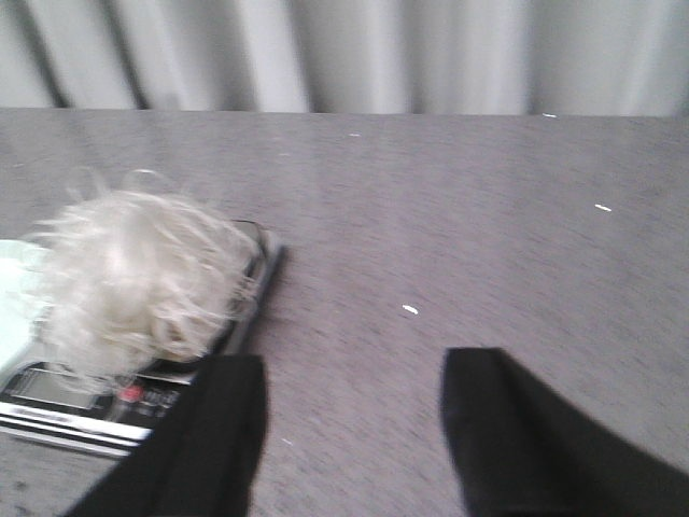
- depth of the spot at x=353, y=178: 54 cm
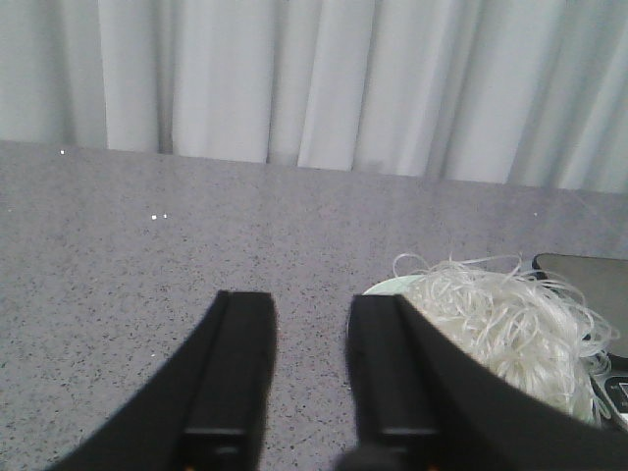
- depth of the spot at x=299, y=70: 66 cm
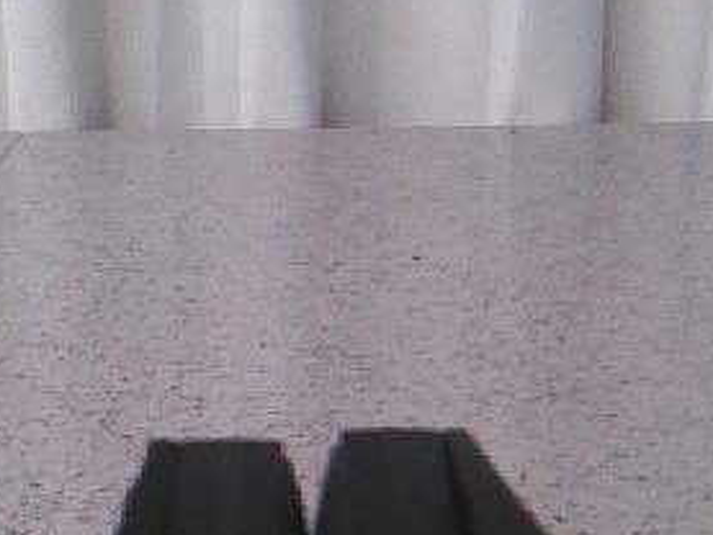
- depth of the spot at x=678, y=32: 72 cm
